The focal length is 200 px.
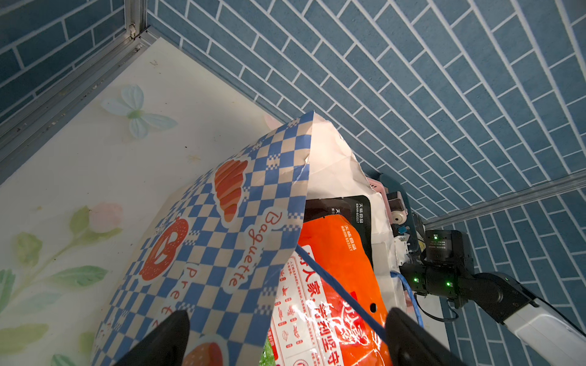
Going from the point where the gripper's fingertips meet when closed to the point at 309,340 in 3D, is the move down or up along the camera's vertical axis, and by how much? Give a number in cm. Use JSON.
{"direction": "down", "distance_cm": 6.8}

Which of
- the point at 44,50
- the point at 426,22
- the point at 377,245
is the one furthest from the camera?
the point at 426,22

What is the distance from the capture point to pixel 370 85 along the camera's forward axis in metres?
0.527

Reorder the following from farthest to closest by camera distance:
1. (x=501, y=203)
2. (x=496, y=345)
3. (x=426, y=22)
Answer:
(x=501, y=203) → (x=496, y=345) → (x=426, y=22)

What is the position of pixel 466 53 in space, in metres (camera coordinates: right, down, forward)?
(0.391, -0.287, 0.448)

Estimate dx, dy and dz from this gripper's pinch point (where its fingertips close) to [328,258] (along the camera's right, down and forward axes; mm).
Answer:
(41, 10, 108)

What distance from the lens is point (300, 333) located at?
178 mm

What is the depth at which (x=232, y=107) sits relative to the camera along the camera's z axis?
52.9 cm

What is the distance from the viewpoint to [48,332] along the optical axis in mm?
242

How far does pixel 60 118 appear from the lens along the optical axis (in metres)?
0.331

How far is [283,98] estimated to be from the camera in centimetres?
59.7

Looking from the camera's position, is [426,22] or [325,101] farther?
[325,101]

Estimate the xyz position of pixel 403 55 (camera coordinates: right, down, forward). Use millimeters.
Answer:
(265, -296, 466)

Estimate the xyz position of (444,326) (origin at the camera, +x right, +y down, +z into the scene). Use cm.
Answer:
(58.8, 46.0, 76.1)

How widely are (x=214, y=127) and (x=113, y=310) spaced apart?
366 mm

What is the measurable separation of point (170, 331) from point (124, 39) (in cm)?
62.7

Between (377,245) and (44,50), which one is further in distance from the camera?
(44,50)

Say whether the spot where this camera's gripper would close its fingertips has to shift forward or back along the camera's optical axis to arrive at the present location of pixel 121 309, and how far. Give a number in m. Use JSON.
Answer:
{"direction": "forward", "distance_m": 0.112}

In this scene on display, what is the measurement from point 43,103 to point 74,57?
0.119 metres

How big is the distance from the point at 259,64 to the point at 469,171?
755mm

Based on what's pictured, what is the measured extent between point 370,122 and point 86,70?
0.676 meters

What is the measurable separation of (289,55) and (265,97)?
0.434 feet

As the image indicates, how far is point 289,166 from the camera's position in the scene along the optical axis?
0.550ft

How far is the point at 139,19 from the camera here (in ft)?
1.574

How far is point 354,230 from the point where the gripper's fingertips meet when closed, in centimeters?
15.0

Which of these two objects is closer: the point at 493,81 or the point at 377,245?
the point at 377,245

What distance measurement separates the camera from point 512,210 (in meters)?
0.750
